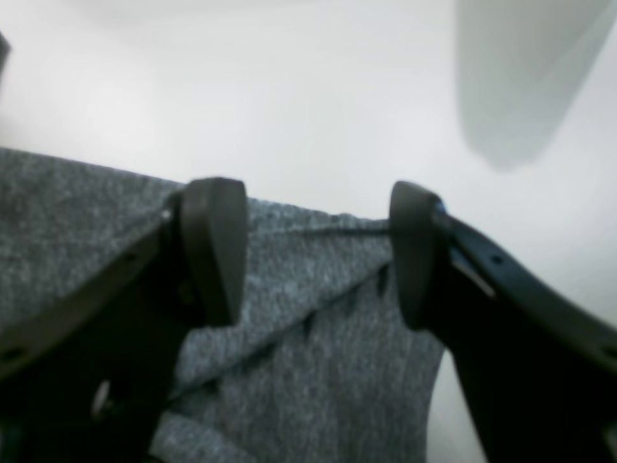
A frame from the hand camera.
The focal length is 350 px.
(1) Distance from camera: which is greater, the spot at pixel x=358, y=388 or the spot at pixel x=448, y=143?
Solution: The spot at pixel x=448, y=143
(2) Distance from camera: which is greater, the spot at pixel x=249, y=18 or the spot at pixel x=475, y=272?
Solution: The spot at pixel x=249, y=18
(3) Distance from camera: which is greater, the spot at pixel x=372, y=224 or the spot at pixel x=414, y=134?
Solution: The spot at pixel x=414, y=134
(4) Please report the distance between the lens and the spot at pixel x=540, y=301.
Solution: Approx. 0.062 m
